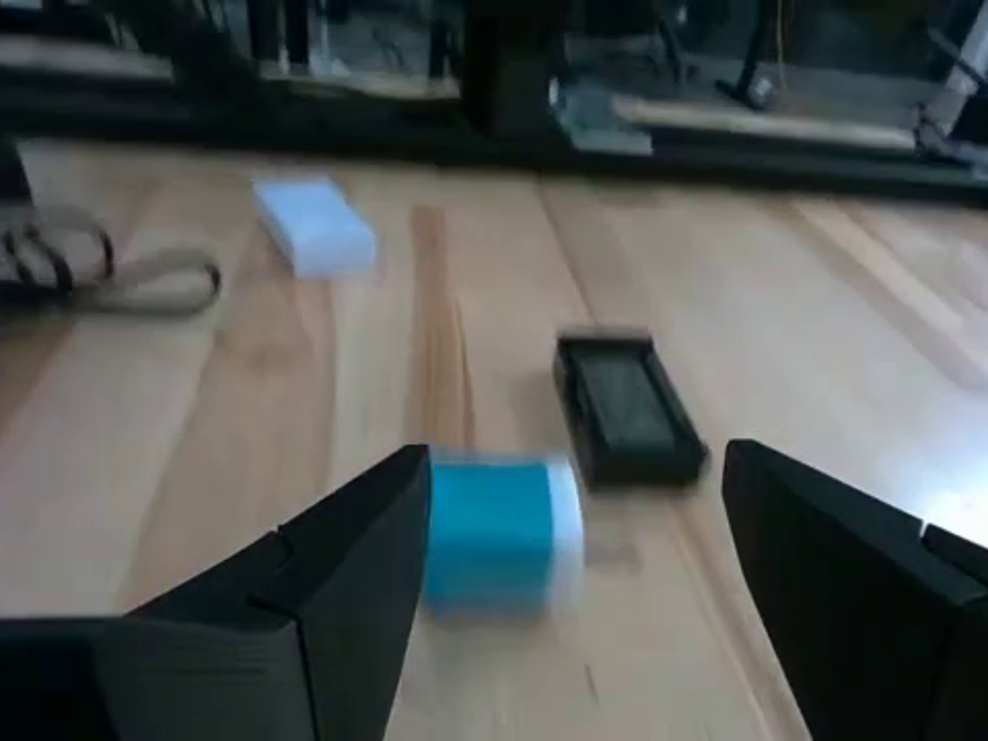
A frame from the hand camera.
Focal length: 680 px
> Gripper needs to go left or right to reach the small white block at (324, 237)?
Left
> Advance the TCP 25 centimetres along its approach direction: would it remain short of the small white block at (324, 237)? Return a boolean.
False
